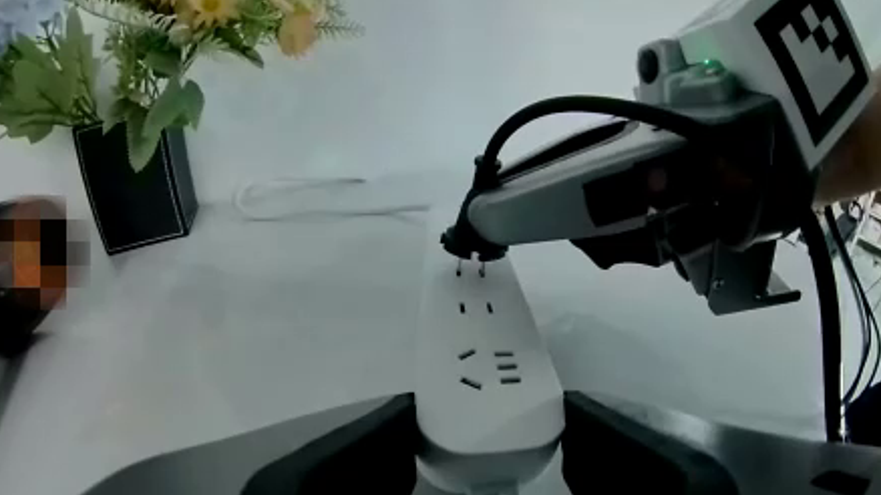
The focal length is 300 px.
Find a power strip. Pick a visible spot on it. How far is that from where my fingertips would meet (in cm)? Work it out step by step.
Where the fingertips would meet: pixel (507, 393), depth ~ 11.0 cm
Power strip: pixel (487, 353), depth ~ 10.6 cm
Forward = object depth - fingertip depth = 10.6 - 11.0 = -0.4 cm
Right of the fingertips ~ -0.8 cm
Down from the fingertips ~ -1.8 cm
Distance = sqrt(forward**2 + right**2 + down**2) = sqrt((-0.4)**2 + (-0.8)**2 + (-1.8)**2) = 2.0 cm
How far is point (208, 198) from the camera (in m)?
0.285
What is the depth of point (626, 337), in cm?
18.2
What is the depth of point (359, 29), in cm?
31.7
